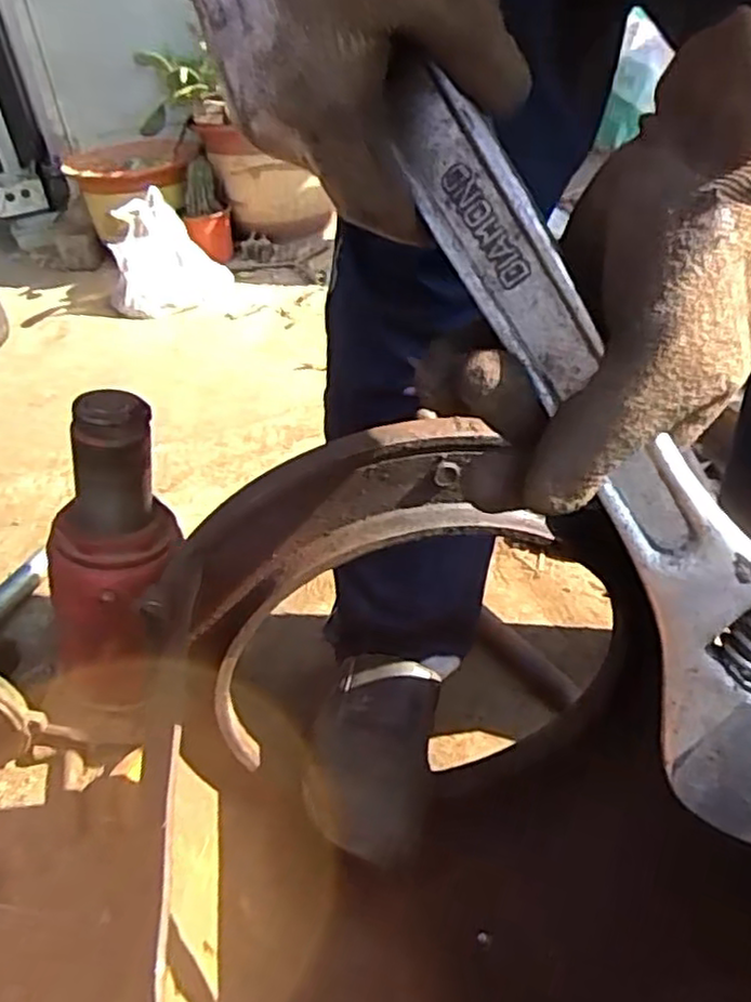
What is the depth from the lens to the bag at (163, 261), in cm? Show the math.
Opposite edges: (153, 186), (153, 318)
True size across the line of sight ≈ 27.2 cm
Size in the image = 318 - 186 = 132 px
Focal length ≈ 740 px
Distance from the camera = focal length × true size / size in the image = 740 × 27.2 / 132 = 152.5 cm
